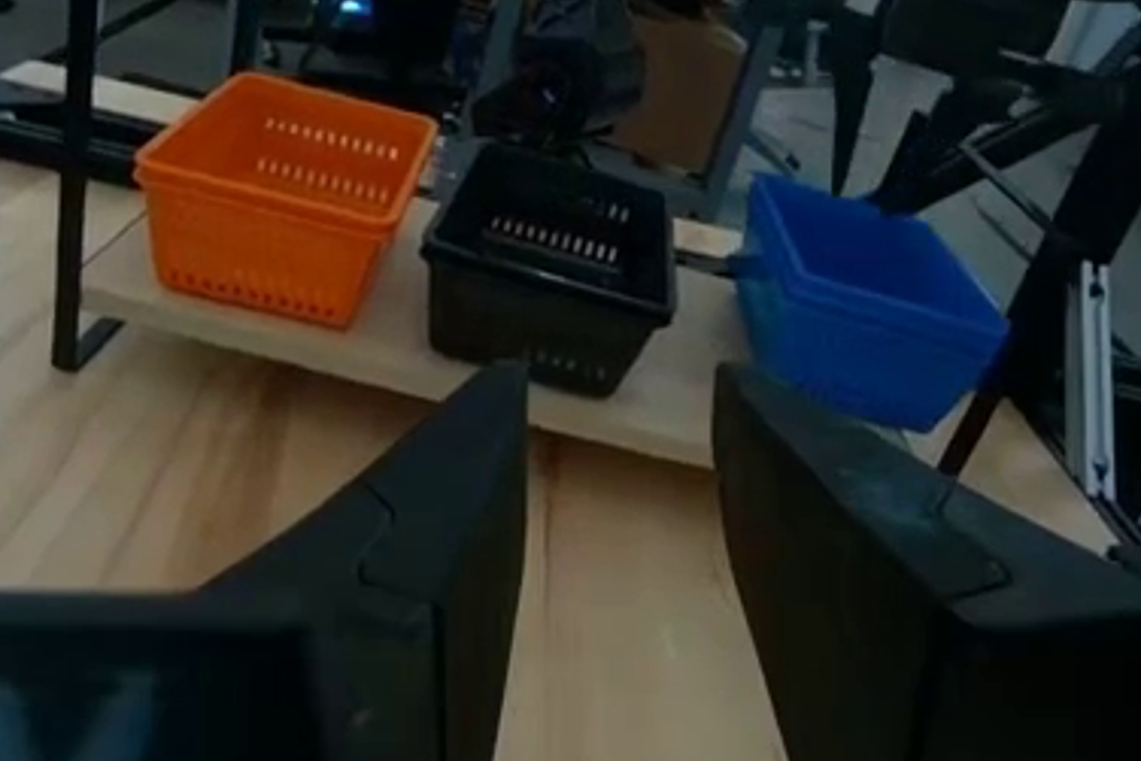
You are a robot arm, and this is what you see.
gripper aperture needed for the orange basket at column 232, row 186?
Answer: I'd estimate 11.0 cm.
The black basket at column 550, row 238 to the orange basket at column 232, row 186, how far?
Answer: ~20.4 cm
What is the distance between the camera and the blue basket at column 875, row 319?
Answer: I'd estimate 45.2 cm.
